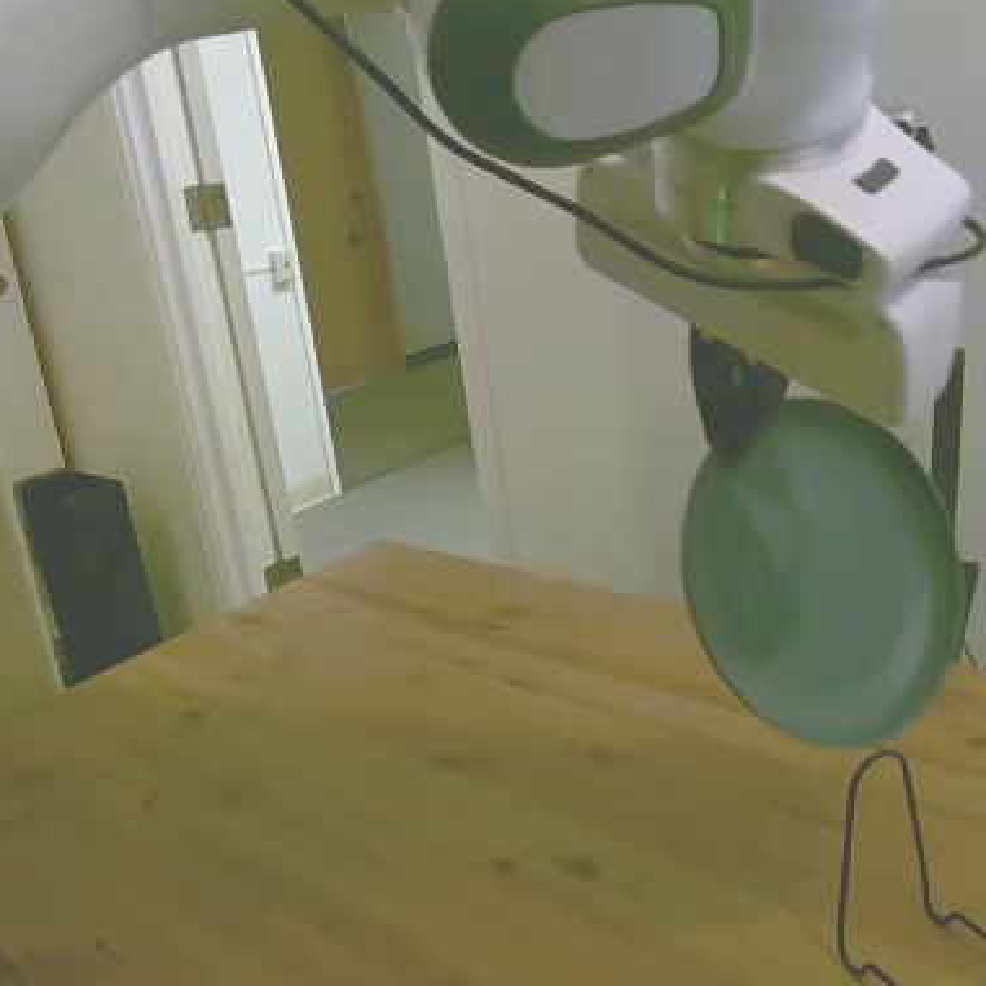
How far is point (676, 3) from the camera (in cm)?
31.8
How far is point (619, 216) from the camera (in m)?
0.498
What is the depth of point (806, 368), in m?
0.458
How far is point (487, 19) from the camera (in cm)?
31.6
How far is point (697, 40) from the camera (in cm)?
33.0
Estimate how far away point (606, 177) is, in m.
0.484
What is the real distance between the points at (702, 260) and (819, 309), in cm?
6.2
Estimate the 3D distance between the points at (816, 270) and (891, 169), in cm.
4.7
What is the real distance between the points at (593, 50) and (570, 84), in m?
0.013
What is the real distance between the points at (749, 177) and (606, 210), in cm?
11.8
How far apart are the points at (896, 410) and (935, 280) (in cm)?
5.9
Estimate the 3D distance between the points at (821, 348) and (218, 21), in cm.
28.5
